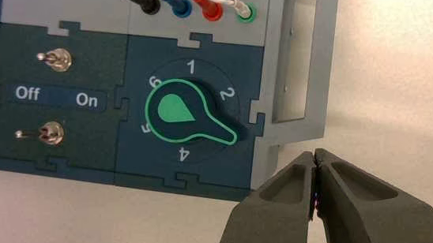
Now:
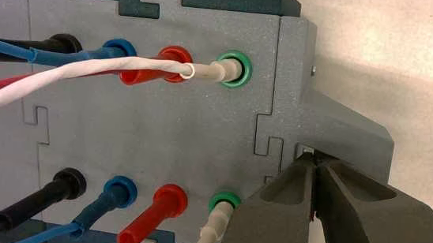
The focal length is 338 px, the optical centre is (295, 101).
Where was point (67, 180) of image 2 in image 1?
out of view
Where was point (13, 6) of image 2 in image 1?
out of view
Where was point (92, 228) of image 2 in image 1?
[159, 35]
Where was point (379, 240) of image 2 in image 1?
on the gripper
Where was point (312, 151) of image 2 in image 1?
out of view
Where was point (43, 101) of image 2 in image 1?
out of view
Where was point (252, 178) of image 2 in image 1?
out of view
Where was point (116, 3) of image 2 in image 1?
out of view
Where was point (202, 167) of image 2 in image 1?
out of view
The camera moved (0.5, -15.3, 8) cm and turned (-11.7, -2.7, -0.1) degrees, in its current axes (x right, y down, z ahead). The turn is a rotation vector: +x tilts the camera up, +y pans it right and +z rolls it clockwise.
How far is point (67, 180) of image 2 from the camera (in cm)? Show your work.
Match in image 1: out of view, so can't triangulate
Depth: about 14.0 cm
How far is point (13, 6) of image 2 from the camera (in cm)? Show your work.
Match in image 1: out of view, so can't triangulate
Depth: about 13.2 cm
